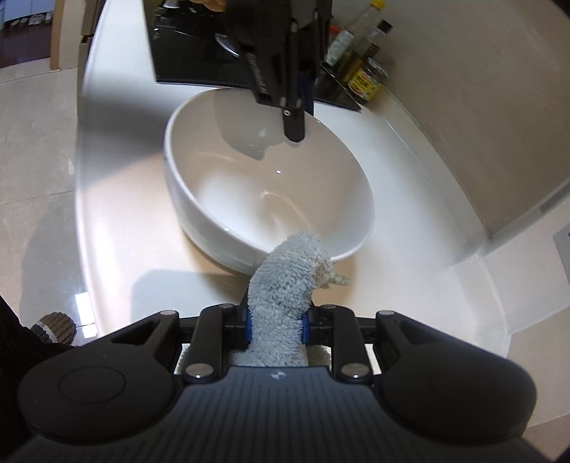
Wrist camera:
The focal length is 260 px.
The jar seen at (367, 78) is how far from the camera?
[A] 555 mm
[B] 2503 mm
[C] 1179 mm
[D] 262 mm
A
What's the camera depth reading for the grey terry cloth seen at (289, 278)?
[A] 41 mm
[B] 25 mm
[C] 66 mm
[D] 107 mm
D
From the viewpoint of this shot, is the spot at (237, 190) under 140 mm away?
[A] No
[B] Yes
A
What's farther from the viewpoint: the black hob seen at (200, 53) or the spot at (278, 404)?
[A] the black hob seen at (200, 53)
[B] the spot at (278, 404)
A
